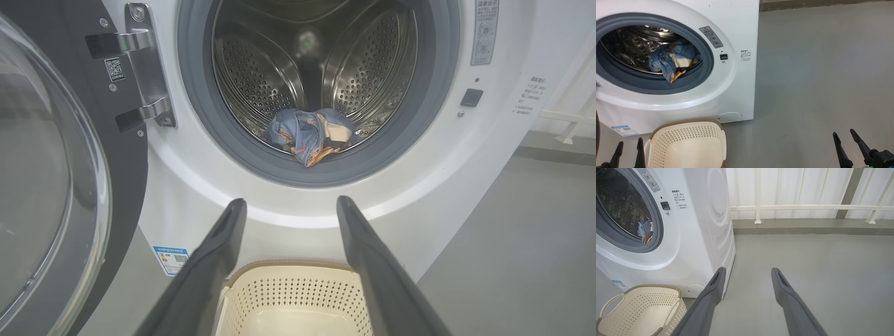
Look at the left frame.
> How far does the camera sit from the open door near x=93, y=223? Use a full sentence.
The z-distance from the camera to the open door near x=93, y=223 is 153mm.
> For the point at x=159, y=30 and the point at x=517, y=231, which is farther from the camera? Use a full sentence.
Of the point at x=159, y=30 and the point at x=517, y=231, the one with the larger depth is the point at x=517, y=231.
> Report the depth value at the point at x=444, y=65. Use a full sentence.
The point at x=444, y=65 appears at a camera distance of 253mm.
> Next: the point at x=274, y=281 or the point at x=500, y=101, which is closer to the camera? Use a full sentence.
Looking at the point at x=274, y=281 and the point at x=500, y=101, the camera sits closer to the point at x=500, y=101.
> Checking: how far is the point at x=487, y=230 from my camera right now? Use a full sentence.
The z-distance from the camera to the point at x=487, y=230 is 696mm.
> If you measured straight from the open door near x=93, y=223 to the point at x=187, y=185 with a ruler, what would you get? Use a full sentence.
The distance from the open door near x=93, y=223 to the point at x=187, y=185 is 178mm.
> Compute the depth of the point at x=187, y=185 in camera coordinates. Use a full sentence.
Relative to the camera, the point at x=187, y=185 sits at a depth of 330mm.
